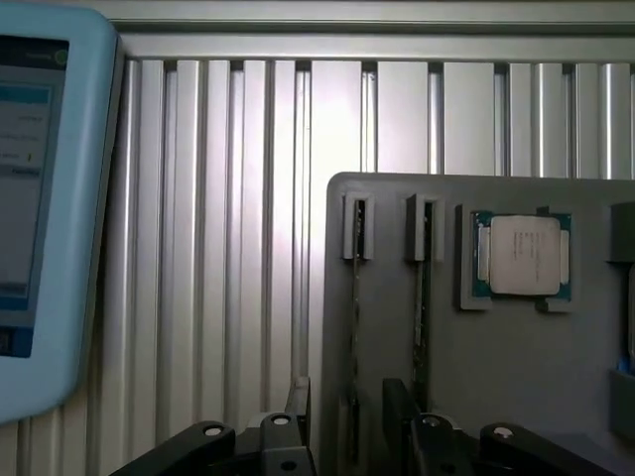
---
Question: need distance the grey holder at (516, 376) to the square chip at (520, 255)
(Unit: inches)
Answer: about 2.7 in

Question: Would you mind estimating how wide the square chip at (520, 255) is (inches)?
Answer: about 2.0 in

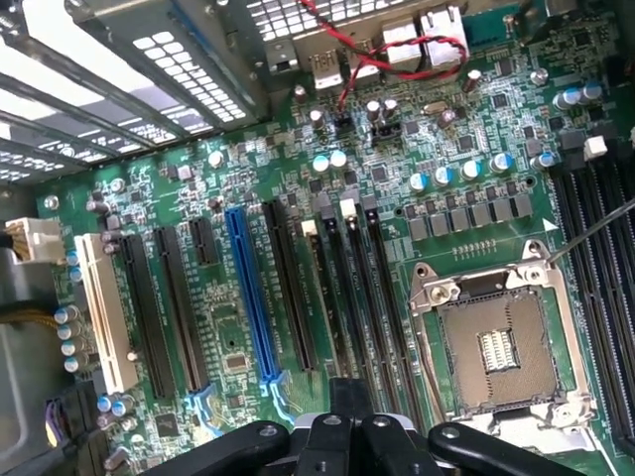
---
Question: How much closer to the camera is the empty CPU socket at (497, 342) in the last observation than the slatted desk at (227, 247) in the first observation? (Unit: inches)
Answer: 1.3 in

